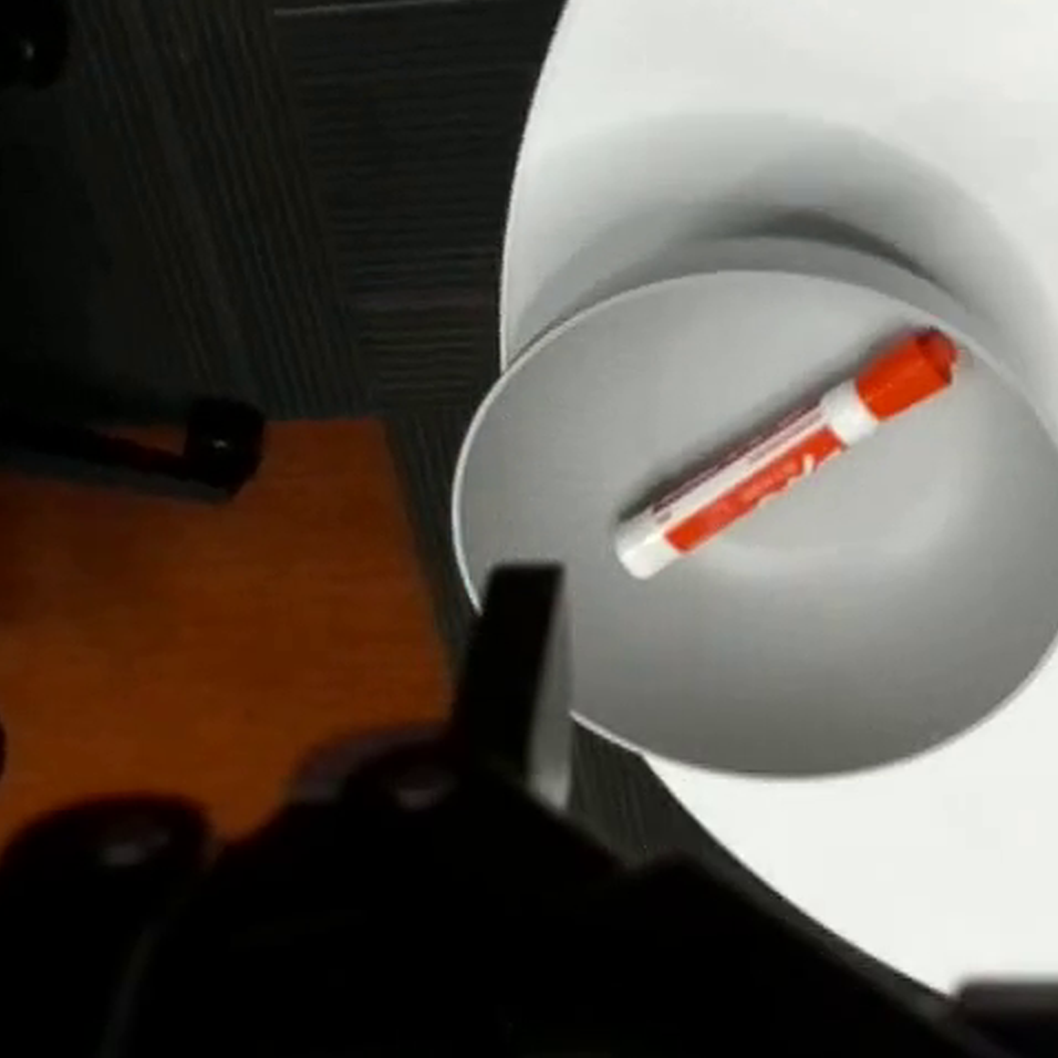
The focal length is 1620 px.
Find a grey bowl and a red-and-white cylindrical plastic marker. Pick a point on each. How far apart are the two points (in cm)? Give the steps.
Grey bowl: at (853, 623), depth: about 50.2 cm
Red-and-white cylindrical plastic marker: at (676, 523), depth: about 48.5 cm
Difference across the image: about 6.3 cm
Depth difference = 50.2 - 48.5 = 1.7 cm
Total distance = sqrt(difference across the image^2 + depth difference^2) = sqrt(6.3^2 + 1.7^2) = 6.5 cm
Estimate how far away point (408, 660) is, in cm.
154.2
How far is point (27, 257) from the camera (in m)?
1.353
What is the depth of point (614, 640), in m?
0.487
